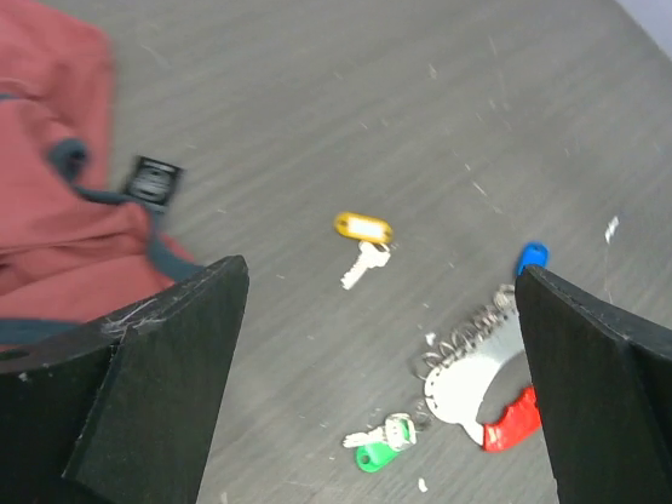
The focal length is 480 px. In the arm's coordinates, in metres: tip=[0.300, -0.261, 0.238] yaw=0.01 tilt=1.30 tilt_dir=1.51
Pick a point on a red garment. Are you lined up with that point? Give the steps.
Red garment: pixel (74, 262)
Spot straight below the gripper: (300, 356)
Offset right in the image ≈ -0.154 m
Offset up in the image ≈ 0.047 m
Image right, in the arm's axes = (cos(yaw), sin(yaw)) = (cos(0.01), sin(0.01)) = (1.000, 0.010)
Image up, in the arm's axes = (-sin(yaw), cos(yaw)) = (-0.010, 1.000)
Move = offset right × image right + offset up × image up = -0.154 × (1.000, 0.010) + 0.047 × (-0.010, 1.000) = (-0.154, 0.045) m
Goal = tip + move = (0.300, -0.261) + (-0.154, 0.045) = (0.146, -0.216) m
Distance to move = √((-0.154)² + 0.045²) = 0.160 m
Lined up (within 0.02 m)? 0.160 ≥ 0.02, so no
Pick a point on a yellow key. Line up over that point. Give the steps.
Yellow key: pixel (356, 225)
Spot straight below the gripper: (300, 356)
Offset right in the image ≈ 0.038 m
Offset up in the image ≈ 0.107 m
Image right, in the arm's axes = (cos(yaw), sin(yaw)) = (cos(0.01), sin(0.01)) = (1.000, 0.010)
Image up, in the arm's axes = (-sin(yaw), cos(yaw)) = (-0.010, 1.000)
Move = offset right × image right + offset up × image up = 0.038 × (1.000, 0.010) + 0.107 × (-0.010, 1.000) = (0.037, 0.107) m
Goal = tip + move = (0.300, -0.261) + (0.037, 0.107) = (0.337, -0.154) m
Distance to move = √(0.037² + 0.107²) = 0.113 m
Lined up before moving (within 0.02 m)? 0.113 ≥ 0.02, so no
